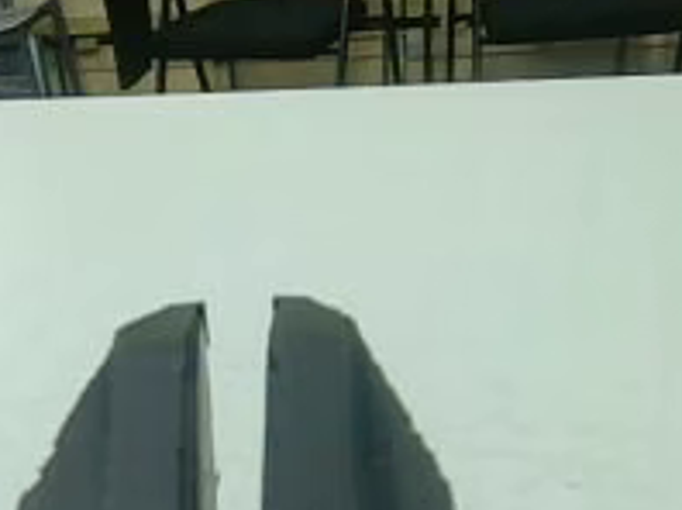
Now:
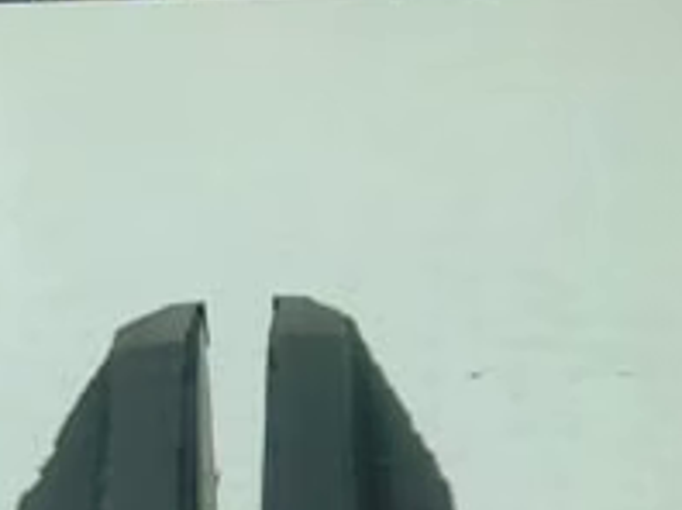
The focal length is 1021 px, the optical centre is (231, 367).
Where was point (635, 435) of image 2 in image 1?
out of view
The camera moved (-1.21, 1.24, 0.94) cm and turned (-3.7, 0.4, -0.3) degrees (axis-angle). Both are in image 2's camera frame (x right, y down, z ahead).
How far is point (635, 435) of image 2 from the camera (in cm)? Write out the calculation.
Match in image 1: out of view, so can't triangulate
Depth by eye ~ 24.6 cm
